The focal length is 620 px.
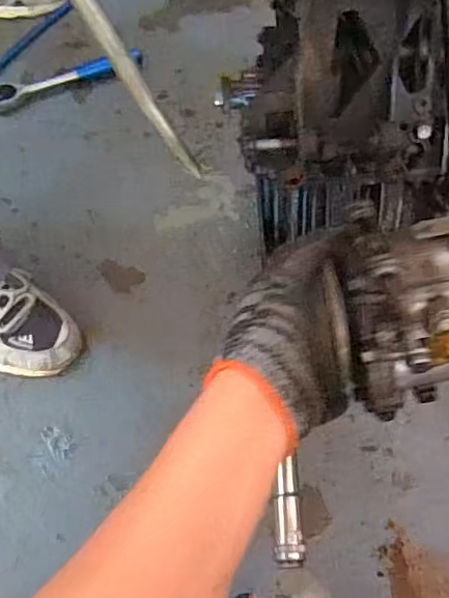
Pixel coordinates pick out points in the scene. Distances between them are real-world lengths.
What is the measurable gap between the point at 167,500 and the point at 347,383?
0.505 ft

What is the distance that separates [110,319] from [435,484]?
1.411 feet

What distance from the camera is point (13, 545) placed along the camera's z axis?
0.660 m

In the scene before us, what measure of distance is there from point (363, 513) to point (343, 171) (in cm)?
37.1

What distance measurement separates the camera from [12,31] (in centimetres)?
106.8

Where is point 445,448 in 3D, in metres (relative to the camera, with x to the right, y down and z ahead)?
(0.255, 0.172, 0.706)

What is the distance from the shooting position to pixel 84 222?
847 millimetres

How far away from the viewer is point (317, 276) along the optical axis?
393mm

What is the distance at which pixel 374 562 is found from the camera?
2.149 ft

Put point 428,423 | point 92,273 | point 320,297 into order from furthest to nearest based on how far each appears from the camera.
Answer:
point 92,273
point 428,423
point 320,297

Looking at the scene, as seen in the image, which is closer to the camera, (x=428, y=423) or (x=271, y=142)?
(x=271, y=142)

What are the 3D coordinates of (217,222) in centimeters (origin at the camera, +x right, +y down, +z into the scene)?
(-1.0, -10.6, 84.9)

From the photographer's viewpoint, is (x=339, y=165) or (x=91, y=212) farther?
(x=91, y=212)

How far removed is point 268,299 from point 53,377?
1.450 ft

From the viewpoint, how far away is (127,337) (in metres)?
0.768

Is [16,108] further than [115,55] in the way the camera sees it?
Yes

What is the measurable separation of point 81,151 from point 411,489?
63.3cm

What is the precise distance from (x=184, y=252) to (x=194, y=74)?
1.168 ft

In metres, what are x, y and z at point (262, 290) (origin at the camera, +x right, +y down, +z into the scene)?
(0.024, -0.005, 0.380)

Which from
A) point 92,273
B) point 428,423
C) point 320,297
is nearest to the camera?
point 320,297

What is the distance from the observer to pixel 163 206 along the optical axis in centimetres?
85.8

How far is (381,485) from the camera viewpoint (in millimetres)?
689

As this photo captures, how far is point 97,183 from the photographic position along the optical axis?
876 mm
